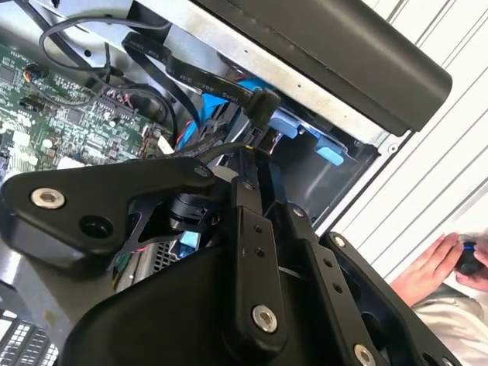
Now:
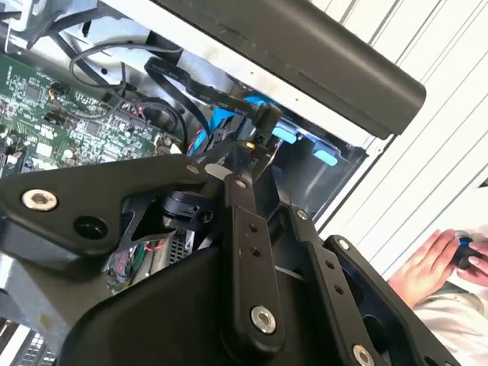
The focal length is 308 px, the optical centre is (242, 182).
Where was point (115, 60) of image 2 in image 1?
[96, 39]
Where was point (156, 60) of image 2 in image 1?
[135, 36]
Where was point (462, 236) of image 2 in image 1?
[466, 241]
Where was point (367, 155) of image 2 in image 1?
[379, 154]
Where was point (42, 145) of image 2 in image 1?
[19, 133]
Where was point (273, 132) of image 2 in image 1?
[271, 124]
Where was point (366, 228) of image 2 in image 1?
[367, 230]
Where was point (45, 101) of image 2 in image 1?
[21, 84]
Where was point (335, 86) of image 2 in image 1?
[345, 71]
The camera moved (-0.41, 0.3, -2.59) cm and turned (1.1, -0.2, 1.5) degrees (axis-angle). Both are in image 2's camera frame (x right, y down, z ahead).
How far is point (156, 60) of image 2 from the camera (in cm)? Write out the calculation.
Match in image 1: (135, 36)
Lens distortion: small
Corrected for the turn = (135, 36) rotated by (-1.1, 0.2, -1.5) degrees = (133, 46)
Disparity in x = 133 − 156 = -23 px
Pixels from centre = 133 − 242 = -109 px
Depth = (focal length × move right − pixels from centre × move ahead) ÷ disparity = (308 × (-0.41) − (-109) × (-2.59)) ÷ (-23) = (-126.28 − 282.31) ÷ (-23) = -408.59 ÷ (-23) = 17.8 cm
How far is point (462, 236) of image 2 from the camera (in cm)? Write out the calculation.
Match in image 1: (466, 241)
Lens distortion: small
Corrected for the turn = (466, 241) rotated by (-1.1, 0.2, -1.5) degrees = (470, 241)
Disparity in x = 470 − 462 = 8 px, too small to triangulate
Depth by eye ≈ 60.9 cm
